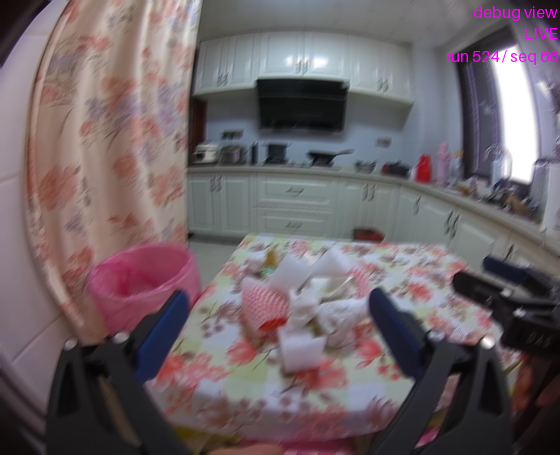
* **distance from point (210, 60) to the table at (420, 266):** 2588 mm
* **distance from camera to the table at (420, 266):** 552 mm
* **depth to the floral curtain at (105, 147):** 398 mm
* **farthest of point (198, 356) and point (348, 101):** point (348, 101)
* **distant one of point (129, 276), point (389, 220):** point (389, 220)
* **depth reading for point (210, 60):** 1729 mm
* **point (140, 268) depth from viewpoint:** 462 mm
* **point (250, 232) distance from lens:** 2093 mm
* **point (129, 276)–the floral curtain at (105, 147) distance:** 345 mm
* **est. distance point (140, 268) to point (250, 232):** 1634 mm
